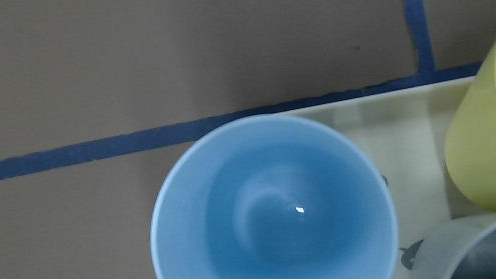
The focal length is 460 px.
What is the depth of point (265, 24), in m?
0.22
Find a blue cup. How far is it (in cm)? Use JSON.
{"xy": [273, 234], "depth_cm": 21.8}
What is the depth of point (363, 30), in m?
0.22
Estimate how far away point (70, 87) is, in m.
0.23
